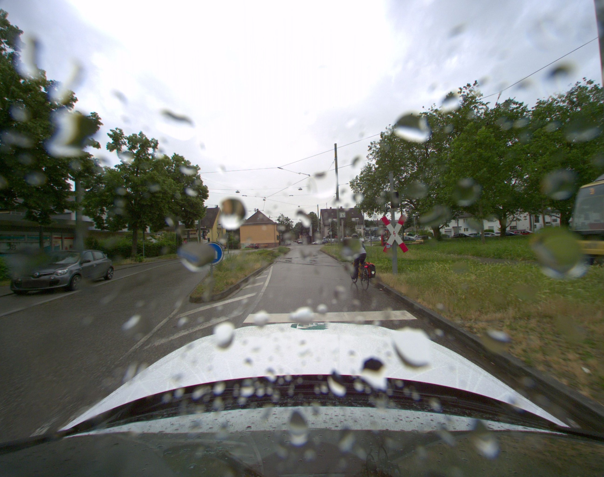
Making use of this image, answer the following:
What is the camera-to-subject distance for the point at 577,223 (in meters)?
7.46

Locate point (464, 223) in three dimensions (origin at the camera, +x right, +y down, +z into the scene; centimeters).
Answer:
(4929, -422, 7044)

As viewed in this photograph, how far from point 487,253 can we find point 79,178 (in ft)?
81.2

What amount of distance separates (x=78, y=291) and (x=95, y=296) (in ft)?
6.00

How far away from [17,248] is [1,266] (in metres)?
8.89

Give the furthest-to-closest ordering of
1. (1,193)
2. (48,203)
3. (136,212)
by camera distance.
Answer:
(136,212), (48,203), (1,193)

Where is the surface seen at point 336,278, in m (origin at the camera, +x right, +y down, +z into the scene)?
(1.13, 1.52, 8.35)

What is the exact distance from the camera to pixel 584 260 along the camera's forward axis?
6.22 metres

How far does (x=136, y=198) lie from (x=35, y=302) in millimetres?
15752

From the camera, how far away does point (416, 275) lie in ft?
19.5

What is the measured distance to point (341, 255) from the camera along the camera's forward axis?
1614 centimetres

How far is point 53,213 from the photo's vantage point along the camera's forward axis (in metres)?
13.8

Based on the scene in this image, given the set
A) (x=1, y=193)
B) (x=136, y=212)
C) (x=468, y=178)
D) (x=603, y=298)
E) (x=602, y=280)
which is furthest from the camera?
(x=136, y=212)

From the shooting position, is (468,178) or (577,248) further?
(468,178)

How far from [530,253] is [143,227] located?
27.4 metres

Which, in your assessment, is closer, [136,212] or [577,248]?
[577,248]

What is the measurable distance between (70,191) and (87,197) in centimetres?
581

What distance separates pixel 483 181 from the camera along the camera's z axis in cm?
1722

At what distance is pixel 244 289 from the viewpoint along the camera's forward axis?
22.0ft

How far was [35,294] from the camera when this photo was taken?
801 centimetres

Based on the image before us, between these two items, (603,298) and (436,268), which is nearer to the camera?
(603,298)

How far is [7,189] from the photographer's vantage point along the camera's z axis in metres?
11.0

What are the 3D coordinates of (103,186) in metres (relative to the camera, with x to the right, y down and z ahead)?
(-17.14, -4.24, 19.08)
